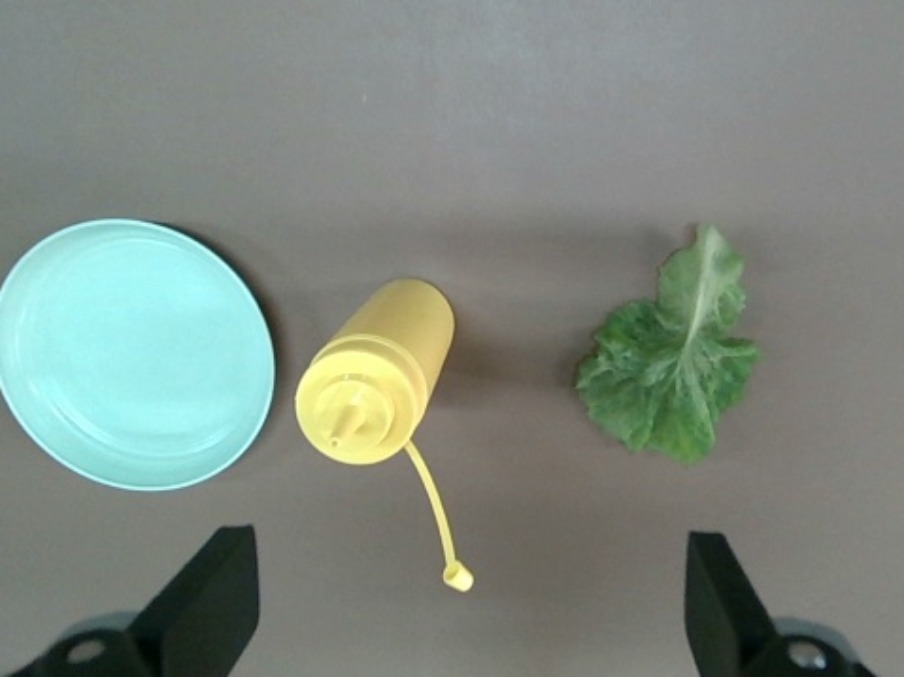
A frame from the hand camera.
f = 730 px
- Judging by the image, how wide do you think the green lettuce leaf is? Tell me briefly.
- 10.7 cm or so.
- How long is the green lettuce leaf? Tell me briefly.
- That's around 16.0 cm.
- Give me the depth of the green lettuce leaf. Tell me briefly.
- 50.8 cm, roughly.
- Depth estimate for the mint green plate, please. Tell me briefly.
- 52.7 cm or so.
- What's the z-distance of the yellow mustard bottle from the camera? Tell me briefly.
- It's about 36.0 cm away.
